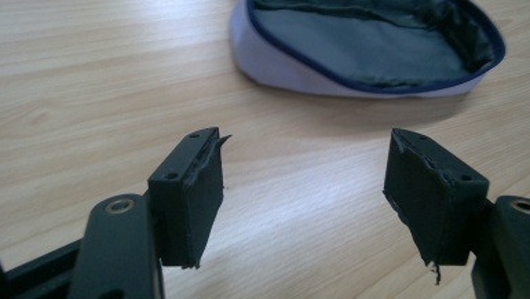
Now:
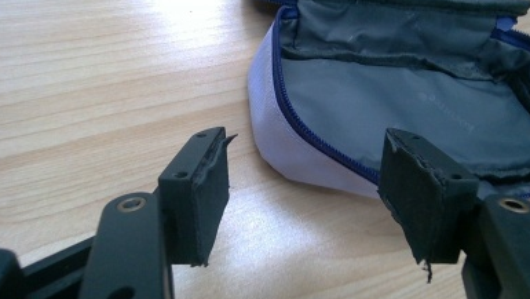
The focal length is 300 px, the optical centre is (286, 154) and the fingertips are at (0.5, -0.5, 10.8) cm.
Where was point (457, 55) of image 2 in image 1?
[399, 10]
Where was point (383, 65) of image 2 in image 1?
[337, 15]
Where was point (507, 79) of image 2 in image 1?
[439, 27]
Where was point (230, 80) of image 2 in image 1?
[213, 26]
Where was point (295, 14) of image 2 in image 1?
out of view
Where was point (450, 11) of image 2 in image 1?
out of view
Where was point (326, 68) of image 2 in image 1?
[293, 17]
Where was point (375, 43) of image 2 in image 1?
out of view
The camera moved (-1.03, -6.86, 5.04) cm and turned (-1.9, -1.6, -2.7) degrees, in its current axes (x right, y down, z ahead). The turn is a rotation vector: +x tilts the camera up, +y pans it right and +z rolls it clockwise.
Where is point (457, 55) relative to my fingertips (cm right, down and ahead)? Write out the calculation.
Match in image 1: (399, 10)
Lens distortion: small
Corrected for the turn = (399, 10) rotated by (1.9, 1.6, 2.7) degrees = (418, 2)
Disparity in y = 2 - 55 = -53 px
Pixels from centre = 2 - 154 = -152 px
Depth = (focal length × move down - pixels from centre × move ahead) / disparity = (300 × (-6.86) - (-152) × 5.04) / (-53) = (-2058 - (-766.08)) / (-53) = -1291.92 / (-53) = 24.4 cm
Right of the camera ≈ 14.1 cm
Down from the camera ≈ -8.1 cm
Offset = (right, down, depth) - fingertips = (14.1, -8.1, 24.4) - (0.5, -0.5, 10.8) = (13.6, -7.6, 13.6) cm
Would closing now pinch that exact spot? no
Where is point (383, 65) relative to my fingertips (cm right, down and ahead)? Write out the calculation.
Match in image 1: (337, 15)
Lens distortion: small
Corrected for the turn = (337, 15) rotated by (1.9, 1.6, 2.7) degrees = (353, 5)
Disparity in y = 5 - 65 = -60 px
Pixels from centre = 5 - 154 = -149 px
Depth = (focal length × move down - pixels from centre × move ahead) / disparity = (300 × (-6.86) - (-149) × 5.04) / (-60) = (-2058 - (-750.96)) / (-60) = -1307.04 / (-60) = 21.8 cm
Right of the camera = (x - centre x) × depth / focal length = (383 - 286) × 21.8 / 300 = 7.0 cm
Down from the camera = (y - centre y) × depth / focal length = (65 - 154) × 21.8 / 300 = -6.5 cm
Offset = (right, down, depth) - fingertips = (7.0, -6.5, 21.8) - (0.5, -0.5, 10.8) = (6.5, -6.0, 11.0) cm
Would closing now pinch that exact spot? no
